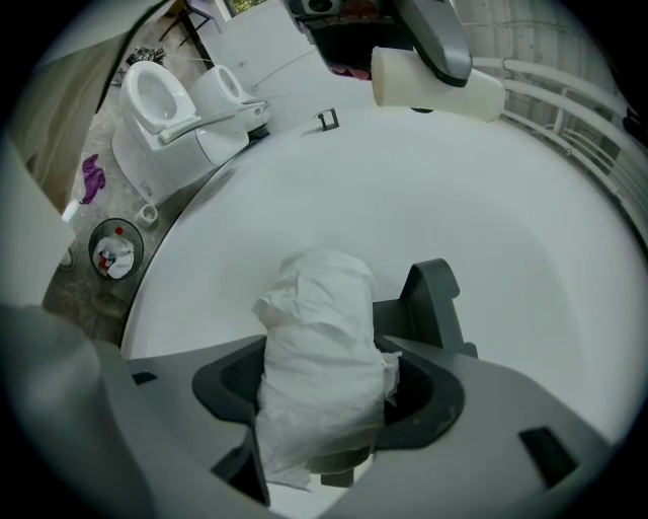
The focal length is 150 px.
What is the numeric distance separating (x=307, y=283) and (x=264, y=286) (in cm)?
19.7

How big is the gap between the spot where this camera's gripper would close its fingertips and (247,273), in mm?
227

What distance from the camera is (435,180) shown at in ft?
0.907

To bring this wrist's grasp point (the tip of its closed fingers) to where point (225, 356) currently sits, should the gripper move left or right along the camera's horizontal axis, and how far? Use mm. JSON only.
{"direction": "left", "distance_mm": 36}

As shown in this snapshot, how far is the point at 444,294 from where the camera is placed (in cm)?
8.2

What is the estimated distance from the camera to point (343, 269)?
0.290ft

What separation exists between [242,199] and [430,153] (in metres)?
0.641

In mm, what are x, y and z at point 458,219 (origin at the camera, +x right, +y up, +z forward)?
(229, 69, 210)

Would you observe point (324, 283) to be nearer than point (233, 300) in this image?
Yes

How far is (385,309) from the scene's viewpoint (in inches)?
7.00

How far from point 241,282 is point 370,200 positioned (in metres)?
0.301

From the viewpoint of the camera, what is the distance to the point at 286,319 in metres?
0.073

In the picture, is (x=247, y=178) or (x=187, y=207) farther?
(x=187, y=207)

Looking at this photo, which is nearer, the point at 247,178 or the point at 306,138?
the point at 247,178

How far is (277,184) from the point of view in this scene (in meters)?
0.465

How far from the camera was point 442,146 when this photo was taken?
363mm

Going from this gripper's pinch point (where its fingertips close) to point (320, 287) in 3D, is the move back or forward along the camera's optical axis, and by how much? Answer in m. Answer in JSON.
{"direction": "back", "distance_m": 0.027}

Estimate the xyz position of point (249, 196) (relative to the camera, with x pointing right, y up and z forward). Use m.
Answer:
(-0.267, 0.224, 0.488)

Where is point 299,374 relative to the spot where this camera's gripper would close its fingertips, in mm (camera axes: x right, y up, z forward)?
(-5, 0, -47)

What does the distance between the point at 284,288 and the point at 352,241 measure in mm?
184

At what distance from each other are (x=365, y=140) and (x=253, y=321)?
695 mm

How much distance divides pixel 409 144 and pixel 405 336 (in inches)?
22.68

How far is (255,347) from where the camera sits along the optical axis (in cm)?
6.9

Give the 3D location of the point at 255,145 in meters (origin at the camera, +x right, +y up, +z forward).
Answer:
(-0.644, 1.062, 1.162)

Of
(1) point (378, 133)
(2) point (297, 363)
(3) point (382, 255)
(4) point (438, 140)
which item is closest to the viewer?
(2) point (297, 363)

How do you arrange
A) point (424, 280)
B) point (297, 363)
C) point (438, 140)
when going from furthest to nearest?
point (438, 140), point (424, 280), point (297, 363)

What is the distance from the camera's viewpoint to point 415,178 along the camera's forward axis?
29.5cm
